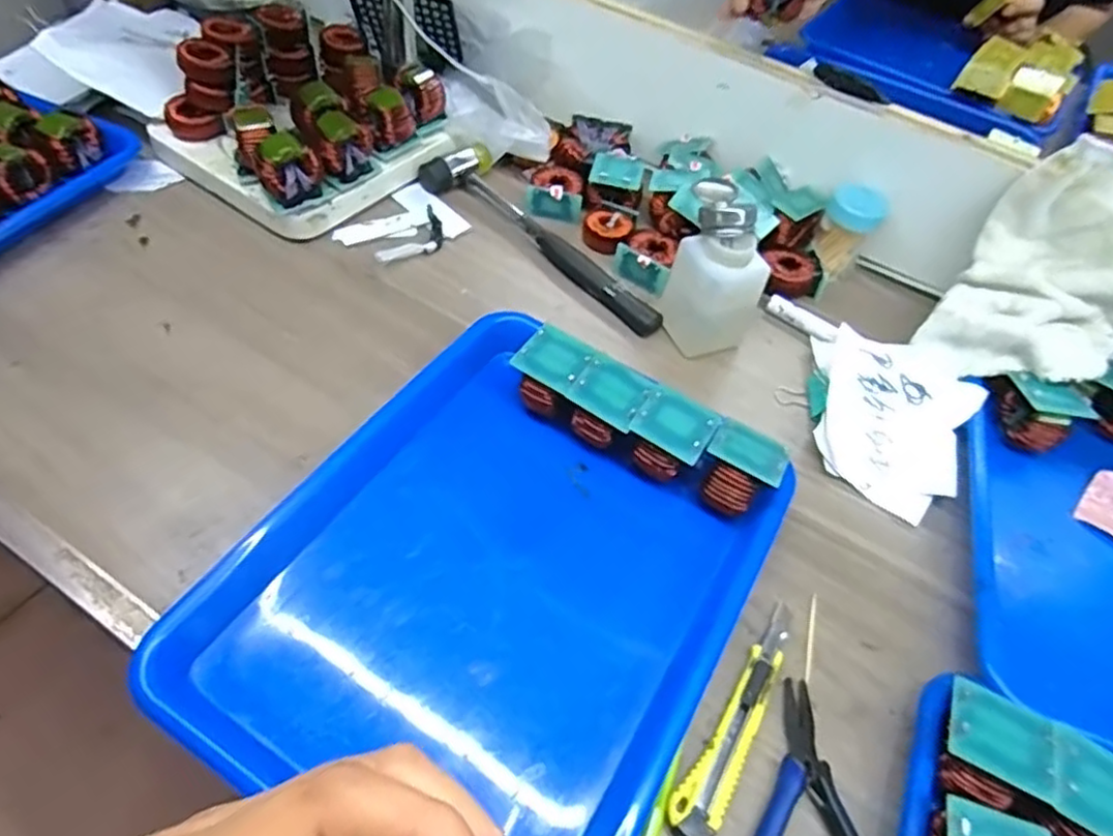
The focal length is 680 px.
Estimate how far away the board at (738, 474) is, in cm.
43.3
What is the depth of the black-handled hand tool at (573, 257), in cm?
60.3
